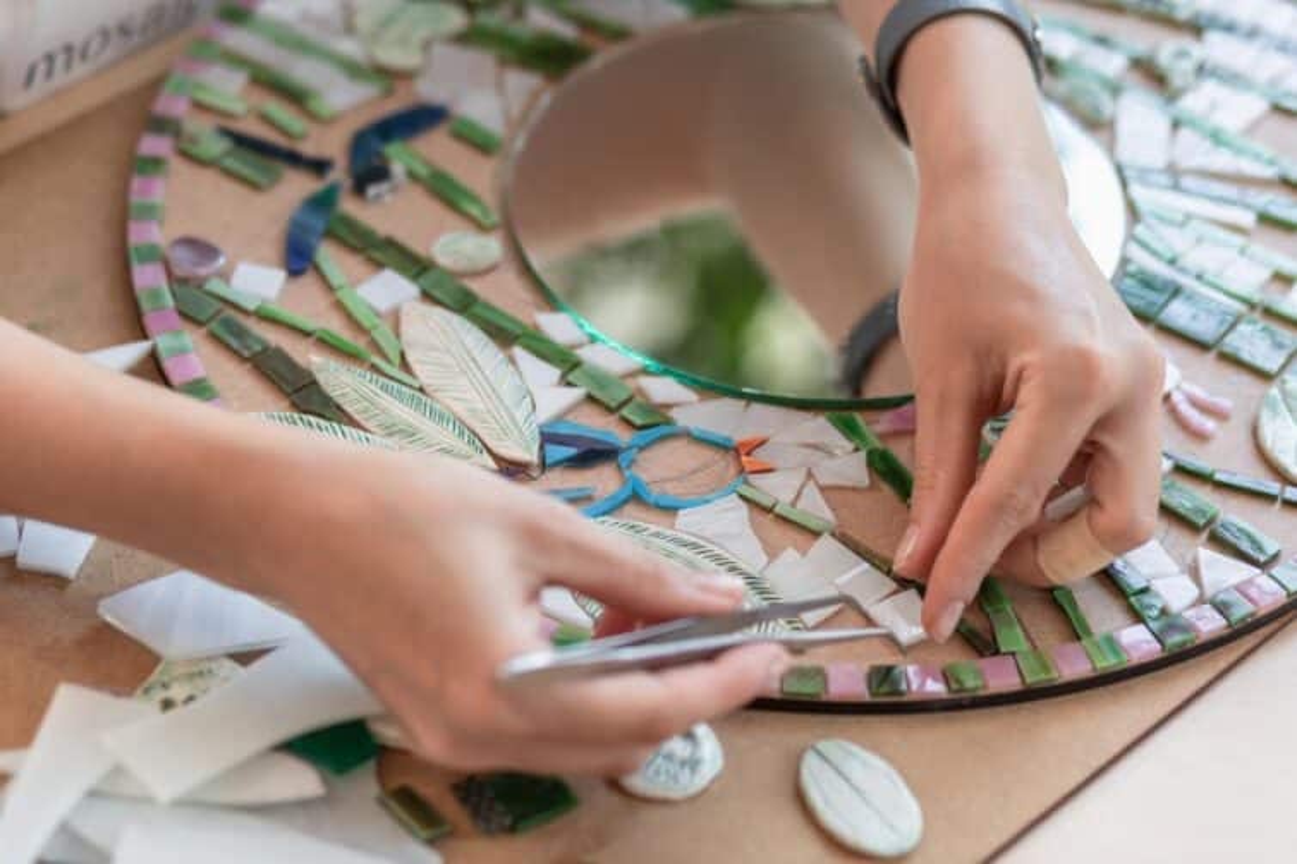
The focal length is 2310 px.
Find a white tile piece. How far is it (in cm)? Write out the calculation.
Location: (241, 720)
Endpoints: (124, 765), (354, 675)
Size in the image = sqrt((354 - 124)**2 + (765 - 675)**2) = 247 px
True size ~ 6.2 cm
Depth = focal length * true size / size in the image = 2310 * 6.2 / 247 = 58.0 cm
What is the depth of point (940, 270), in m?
0.65
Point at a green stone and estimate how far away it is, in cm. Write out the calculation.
Location: (337, 748)
Endpoints: (286, 749), (377, 744)
Size in the image = sqrt((377 - 286)**2 + (749 - 744)**2) = 91 px
True size ~ 2.3 cm
Depth = focal length * true size / size in the image = 2310 * 2.3 / 91 = 58.4 cm
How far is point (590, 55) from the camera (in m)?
0.84
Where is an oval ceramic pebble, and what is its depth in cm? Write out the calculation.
Location: (679, 766)
Endpoints: (631, 792), (718, 744)
Size in the image = sqrt((718 - 631)**2 + (792 - 744)**2) = 99 px
True size ~ 2.6 cm
Depth = focal length * true size / size in the image = 2310 * 2.6 / 99 = 60.7 cm
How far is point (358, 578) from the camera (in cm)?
54.9
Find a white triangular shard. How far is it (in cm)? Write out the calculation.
Location: (196, 617)
Endpoints: (100, 607), (301, 629)
Size in the image = sqrt((301 - 100)**2 + (629 - 607)**2) = 202 px
True size ~ 5.4 cm
Depth = focal length * true size / size in the image = 2310 * 5.4 / 202 = 61.8 cm
